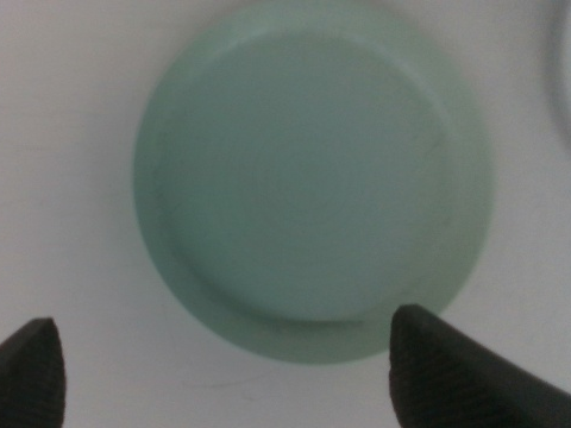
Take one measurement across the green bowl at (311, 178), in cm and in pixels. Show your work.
Physical size ≈ 19.3 cm
Edge pixels: (133, 181), (493, 181)
Apparent size = 493 - 133 = 360 px
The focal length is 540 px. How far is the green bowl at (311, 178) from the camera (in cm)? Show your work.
Distance = focal length · physical size / apparent size = 540 · 19.3 / 360 = 28.9 cm
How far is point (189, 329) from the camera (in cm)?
27.3
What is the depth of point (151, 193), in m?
0.269
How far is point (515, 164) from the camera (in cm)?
29.3
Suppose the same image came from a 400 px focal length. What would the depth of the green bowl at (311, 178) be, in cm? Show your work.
Distance = focal length · physical size / apparent size = 400 · 19.3 / 360 = 21.4 cm
